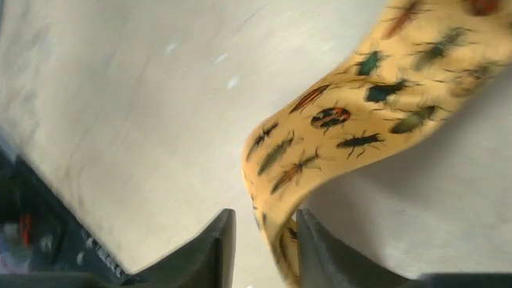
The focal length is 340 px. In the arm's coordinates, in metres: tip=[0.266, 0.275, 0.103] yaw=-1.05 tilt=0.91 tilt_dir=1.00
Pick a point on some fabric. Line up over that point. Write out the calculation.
Fabric: at (450, 34)
Spot straight below the gripper: (272, 212)
Offset right in the picture ~ 0.065 m
Offset up in the picture ~ 0.081 m
Picture right, in the arm's axes = (cos(yaw), sin(yaw)) = (cos(-1.05), sin(-1.05)) = (0.498, -0.867)
Picture up, in the arm's axes = (-sin(yaw), cos(yaw)) = (0.867, 0.498)
Move = offset right * picture right + offset up * picture up = 0.065 * (0.498, -0.867) + 0.081 * (0.867, 0.498) = (0.103, -0.016) m
Target = tip + move = (0.266, 0.275) + (0.103, -0.016) = (0.369, 0.259) m
Distance to move = sqrt(0.103**2 + (-0.016)**2) = 0.104 m
Lined up before moving (within 0.02 m)? 0.104 >= 0.02, so no
